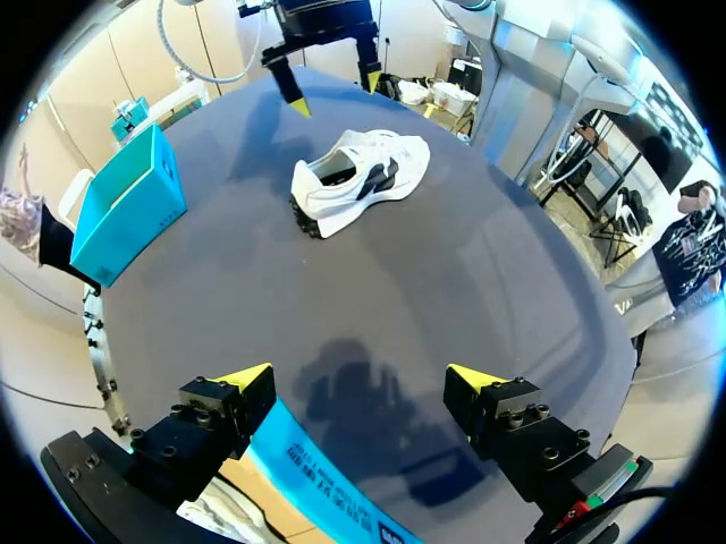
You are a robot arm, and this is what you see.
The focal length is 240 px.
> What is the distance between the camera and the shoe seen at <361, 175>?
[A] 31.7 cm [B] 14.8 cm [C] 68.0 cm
[A] 31.7 cm
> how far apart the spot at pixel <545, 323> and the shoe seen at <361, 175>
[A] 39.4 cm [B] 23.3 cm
[A] 39.4 cm
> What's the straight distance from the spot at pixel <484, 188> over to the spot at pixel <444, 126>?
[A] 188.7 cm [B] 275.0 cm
[A] 188.7 cm
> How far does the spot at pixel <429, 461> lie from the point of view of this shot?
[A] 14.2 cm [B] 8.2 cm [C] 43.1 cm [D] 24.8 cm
[D] 24.8 cm
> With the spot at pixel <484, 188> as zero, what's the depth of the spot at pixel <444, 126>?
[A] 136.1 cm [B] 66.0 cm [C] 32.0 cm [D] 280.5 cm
[A] 136.1 cm
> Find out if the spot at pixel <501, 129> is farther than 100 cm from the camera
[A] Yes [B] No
[B] No
